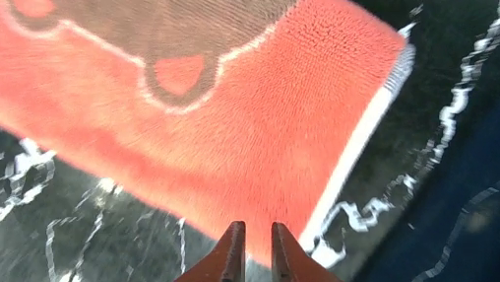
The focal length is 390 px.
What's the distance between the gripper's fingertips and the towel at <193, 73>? About 78 mm.
